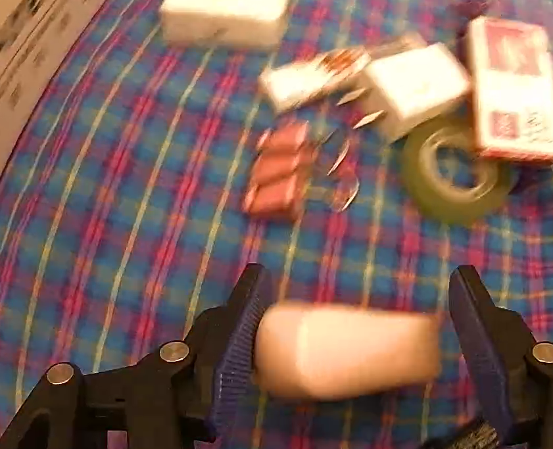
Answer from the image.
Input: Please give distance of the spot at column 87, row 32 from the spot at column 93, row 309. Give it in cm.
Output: 12.0
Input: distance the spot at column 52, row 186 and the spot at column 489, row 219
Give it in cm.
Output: 16.2
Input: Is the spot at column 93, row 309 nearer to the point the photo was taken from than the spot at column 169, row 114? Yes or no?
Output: Yes
